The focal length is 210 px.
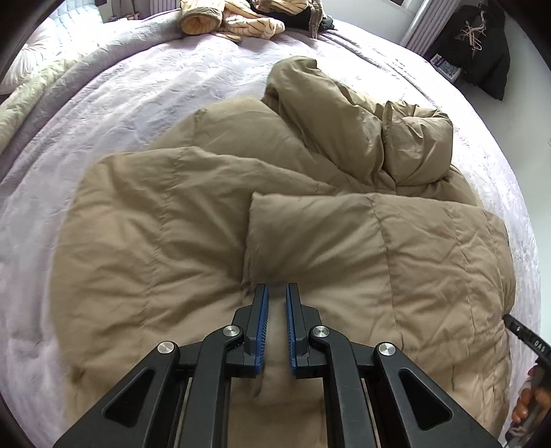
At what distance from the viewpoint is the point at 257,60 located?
0.915 feet

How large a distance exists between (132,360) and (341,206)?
0.503 feet

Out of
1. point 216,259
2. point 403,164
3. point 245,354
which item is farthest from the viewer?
point 403,164

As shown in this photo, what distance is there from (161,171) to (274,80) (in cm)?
12.2

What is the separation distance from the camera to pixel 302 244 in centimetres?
11.6

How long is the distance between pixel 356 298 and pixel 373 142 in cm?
13.3

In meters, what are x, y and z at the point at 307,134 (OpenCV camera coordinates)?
(0.025, -0.083, 0.160)

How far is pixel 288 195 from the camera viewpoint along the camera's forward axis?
0.421 feet

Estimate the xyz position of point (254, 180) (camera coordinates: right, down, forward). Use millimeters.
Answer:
(-13, -33, 125)

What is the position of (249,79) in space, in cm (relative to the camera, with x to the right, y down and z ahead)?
(-3.8, -22.6, 24.5)

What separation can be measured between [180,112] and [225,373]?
25.5cm

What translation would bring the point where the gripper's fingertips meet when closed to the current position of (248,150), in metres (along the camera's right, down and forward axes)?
(-0.019, -0.094, 0.008)

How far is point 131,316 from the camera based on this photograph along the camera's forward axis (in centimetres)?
9.0

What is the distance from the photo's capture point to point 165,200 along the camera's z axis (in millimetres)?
114

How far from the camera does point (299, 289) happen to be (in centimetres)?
11.6

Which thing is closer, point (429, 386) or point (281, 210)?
point (429, 386)

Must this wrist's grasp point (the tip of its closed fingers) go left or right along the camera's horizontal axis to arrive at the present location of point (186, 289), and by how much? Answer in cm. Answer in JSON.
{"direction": "left", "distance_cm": 4.7}

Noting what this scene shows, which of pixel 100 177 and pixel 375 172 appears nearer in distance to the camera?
pixel 100 177

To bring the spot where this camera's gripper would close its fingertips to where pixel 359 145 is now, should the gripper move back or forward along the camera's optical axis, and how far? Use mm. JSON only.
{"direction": "forward", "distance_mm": 29}

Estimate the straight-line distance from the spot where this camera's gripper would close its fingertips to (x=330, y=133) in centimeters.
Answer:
12.9

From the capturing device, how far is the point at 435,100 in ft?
1.26

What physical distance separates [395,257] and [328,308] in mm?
57

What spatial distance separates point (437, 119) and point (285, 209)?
232 mm

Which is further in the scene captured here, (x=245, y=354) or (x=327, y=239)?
(x=327, y=239)

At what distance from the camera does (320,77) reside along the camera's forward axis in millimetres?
149

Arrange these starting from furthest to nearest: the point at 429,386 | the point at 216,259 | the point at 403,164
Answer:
the point at 403,164 → the point at 216,259 → the point at 429,386

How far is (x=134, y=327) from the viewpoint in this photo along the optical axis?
88 mm
